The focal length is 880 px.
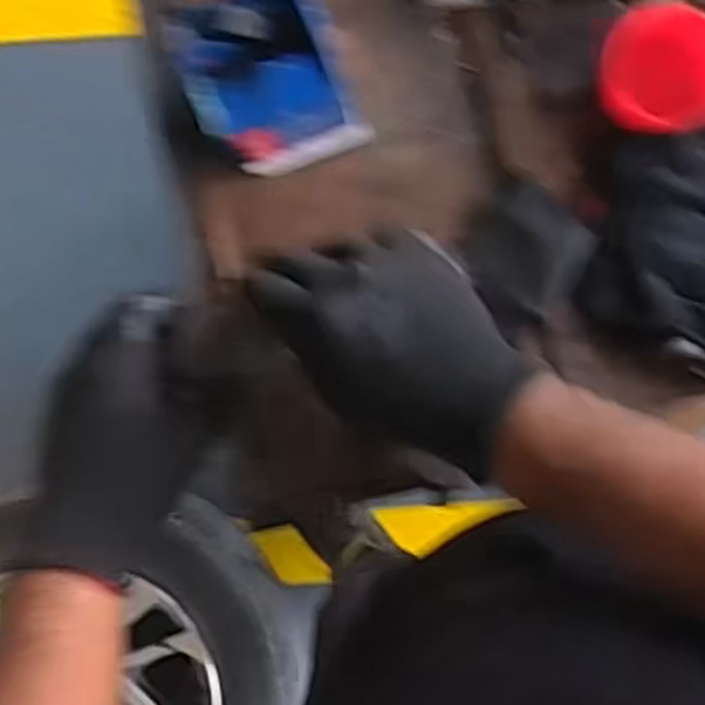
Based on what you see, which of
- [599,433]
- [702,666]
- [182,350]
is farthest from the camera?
[182,350]

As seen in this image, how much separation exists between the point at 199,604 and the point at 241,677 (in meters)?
0.12

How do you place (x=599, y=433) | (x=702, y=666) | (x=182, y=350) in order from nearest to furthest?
(x=702, y=666)
(x=599, y=433)
(x=182, y=350)

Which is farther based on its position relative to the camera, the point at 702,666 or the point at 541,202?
the point at 541,202

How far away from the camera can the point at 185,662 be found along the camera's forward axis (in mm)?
1243

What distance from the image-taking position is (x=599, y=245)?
0.53 meters

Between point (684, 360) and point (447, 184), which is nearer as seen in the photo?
point (684, 360)

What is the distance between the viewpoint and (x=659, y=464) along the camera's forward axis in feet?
1.17

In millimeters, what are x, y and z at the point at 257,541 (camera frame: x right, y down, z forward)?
(-137, 275, 1319)

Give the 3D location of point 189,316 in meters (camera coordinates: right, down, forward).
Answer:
(-0.090, -0.020, 0.505)

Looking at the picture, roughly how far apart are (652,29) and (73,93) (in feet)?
5.42

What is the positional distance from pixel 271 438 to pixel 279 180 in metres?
0.16

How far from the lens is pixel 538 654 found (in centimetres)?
34.3

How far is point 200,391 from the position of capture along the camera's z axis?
0.51m

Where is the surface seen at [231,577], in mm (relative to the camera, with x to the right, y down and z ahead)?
(-160, 301, 1214)

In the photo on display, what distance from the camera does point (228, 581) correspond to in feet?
3.97

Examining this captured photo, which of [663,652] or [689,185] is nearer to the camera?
[663,652]

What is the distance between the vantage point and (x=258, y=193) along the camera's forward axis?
22.47 inches

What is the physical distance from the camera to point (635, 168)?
519 mm

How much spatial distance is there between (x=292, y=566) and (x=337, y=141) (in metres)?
0.88

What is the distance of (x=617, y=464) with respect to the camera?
36.4 cm

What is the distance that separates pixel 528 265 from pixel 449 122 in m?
0.11

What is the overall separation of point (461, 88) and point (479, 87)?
0.037ft
